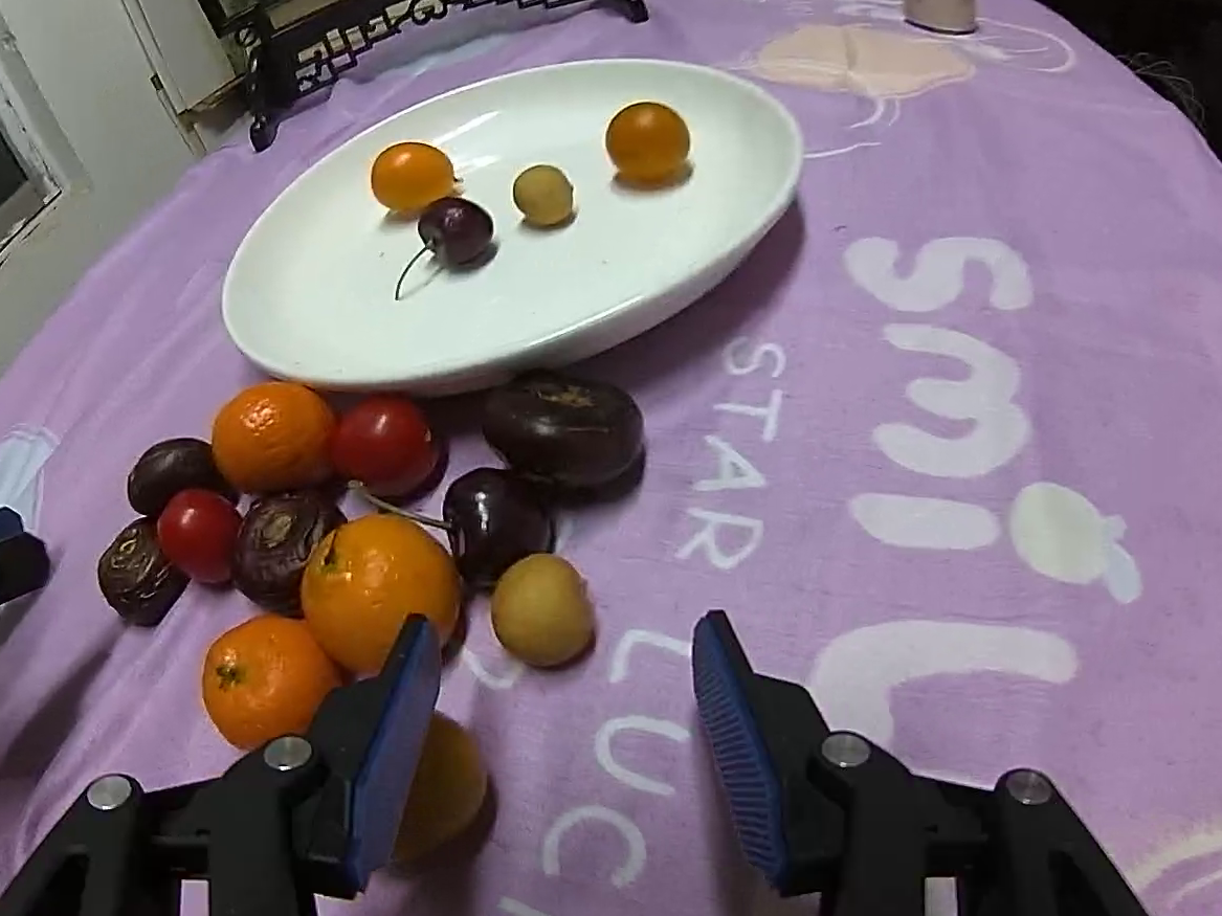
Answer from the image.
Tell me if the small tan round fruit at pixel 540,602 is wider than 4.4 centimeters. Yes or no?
no
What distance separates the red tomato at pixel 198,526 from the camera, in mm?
177 millimeters
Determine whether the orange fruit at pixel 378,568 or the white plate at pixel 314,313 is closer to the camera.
the orange fruit
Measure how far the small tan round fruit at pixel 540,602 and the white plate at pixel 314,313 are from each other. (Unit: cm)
18.8 centimeters
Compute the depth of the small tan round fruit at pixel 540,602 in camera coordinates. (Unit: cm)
14.3 centimeters
